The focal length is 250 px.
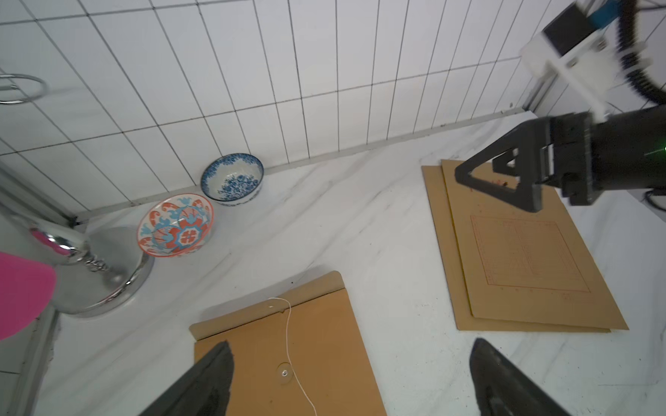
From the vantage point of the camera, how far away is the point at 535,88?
0.67 m

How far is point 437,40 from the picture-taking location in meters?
0.49

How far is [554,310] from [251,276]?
492mm

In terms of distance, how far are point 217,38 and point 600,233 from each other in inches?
29.91

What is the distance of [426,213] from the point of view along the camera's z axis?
500 mm

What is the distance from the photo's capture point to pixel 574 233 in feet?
1.55

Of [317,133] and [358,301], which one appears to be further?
[317,133]

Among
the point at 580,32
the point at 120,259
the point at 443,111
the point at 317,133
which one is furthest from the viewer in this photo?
the point at 443,111

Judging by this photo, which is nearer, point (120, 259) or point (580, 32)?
point (580, 32)

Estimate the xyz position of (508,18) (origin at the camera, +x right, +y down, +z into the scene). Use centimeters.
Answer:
(35.6, -36.1, 49.9)

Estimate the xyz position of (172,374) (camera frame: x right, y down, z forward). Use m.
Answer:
(-0.219, 0.212, 0.351)

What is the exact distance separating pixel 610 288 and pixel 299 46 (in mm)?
657

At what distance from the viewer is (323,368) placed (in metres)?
0.35

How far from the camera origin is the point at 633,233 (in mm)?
472

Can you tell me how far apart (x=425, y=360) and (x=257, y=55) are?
51.9 cm

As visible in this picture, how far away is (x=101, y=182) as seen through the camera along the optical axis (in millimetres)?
504

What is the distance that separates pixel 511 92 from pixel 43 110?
0.96 m

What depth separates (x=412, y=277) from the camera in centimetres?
42.7

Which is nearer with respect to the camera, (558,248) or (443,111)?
(558,248)

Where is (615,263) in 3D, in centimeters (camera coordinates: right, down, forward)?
(51.2, 9.4, 44.0)

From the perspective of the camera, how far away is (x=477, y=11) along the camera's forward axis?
47.2cm

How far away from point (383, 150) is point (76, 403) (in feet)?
2.10

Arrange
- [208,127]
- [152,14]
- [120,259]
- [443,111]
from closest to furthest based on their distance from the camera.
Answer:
[152,14]
[120,259]
[208,127]
[443,111]
